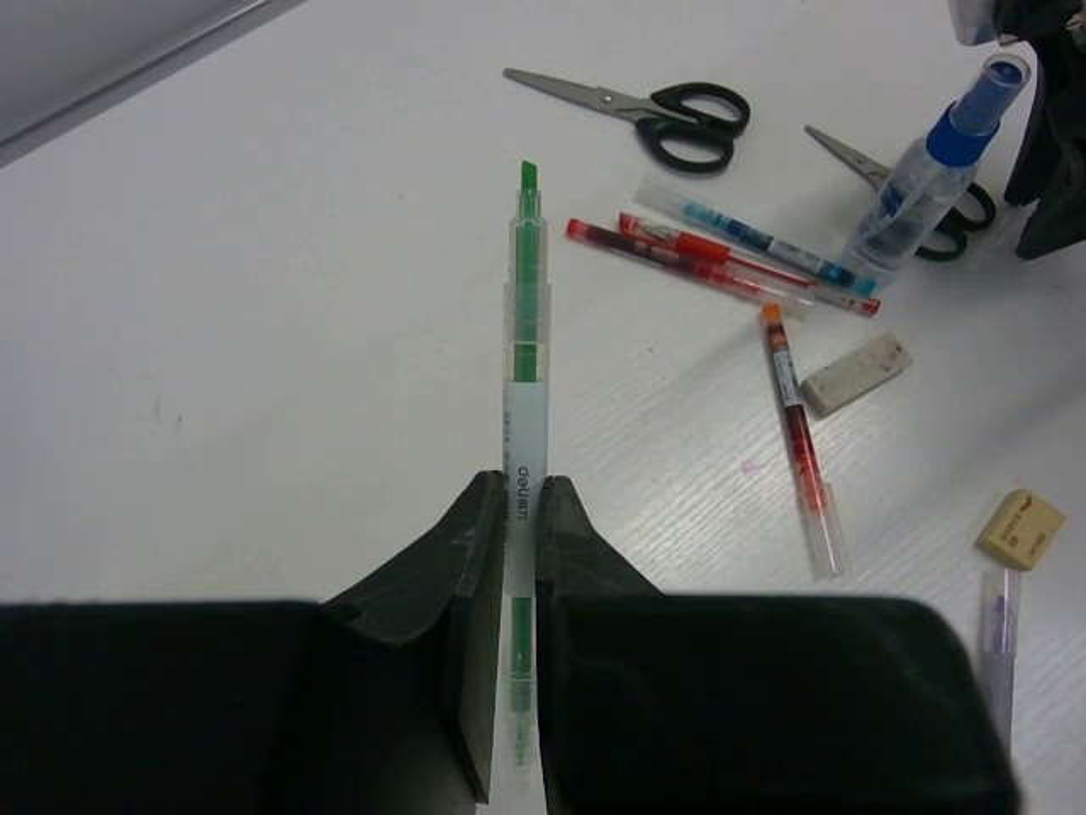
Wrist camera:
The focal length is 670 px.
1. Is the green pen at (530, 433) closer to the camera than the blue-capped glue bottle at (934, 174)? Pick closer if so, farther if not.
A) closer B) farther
A
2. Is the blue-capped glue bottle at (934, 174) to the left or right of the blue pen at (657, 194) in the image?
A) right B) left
A
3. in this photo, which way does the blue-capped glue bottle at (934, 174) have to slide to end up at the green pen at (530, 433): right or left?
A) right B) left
B
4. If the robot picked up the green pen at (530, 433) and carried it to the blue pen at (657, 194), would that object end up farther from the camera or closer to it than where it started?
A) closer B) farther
B
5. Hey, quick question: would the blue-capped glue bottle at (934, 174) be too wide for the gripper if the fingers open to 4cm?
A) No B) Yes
A
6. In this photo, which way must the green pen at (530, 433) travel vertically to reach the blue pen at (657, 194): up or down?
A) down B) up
B
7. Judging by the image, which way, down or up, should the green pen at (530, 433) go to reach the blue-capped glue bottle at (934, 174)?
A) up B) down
A
